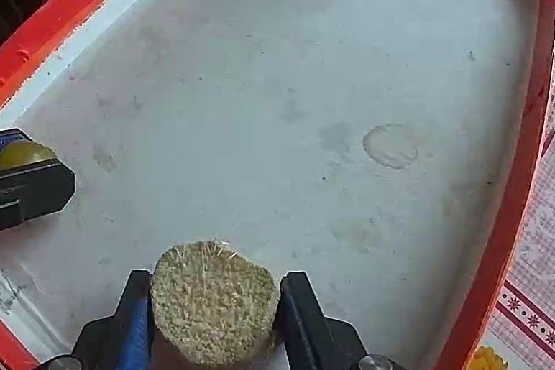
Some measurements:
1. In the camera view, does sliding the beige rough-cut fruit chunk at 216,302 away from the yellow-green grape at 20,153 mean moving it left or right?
right
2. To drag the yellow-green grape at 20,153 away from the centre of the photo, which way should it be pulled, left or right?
left
